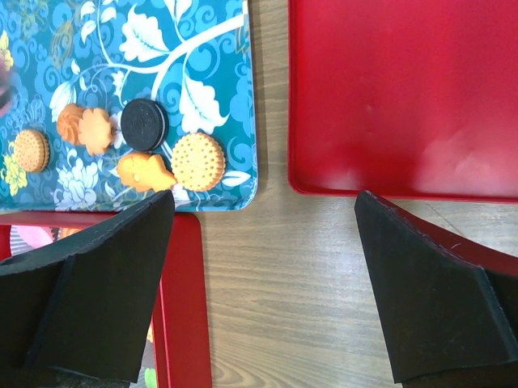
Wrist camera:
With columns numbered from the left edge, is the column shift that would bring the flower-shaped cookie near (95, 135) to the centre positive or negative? Positive
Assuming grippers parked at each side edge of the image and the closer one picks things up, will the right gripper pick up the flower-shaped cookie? No
